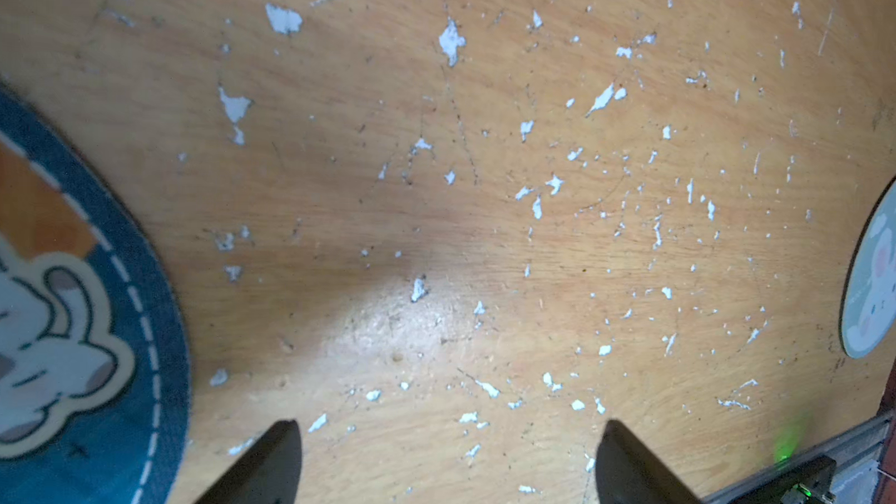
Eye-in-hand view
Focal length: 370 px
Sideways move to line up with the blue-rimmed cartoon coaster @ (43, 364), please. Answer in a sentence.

To line the gripper up with the blue-rimmed cartoon coaster @ (43, 364), it needs to move 9.2cm left.

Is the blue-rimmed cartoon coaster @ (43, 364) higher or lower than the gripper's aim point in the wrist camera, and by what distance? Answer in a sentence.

The end-effector-frame vertical offset from the gripper line to the blue-rimmed cartoon coaster @ (43, 364) comes out to 2.0cm up.

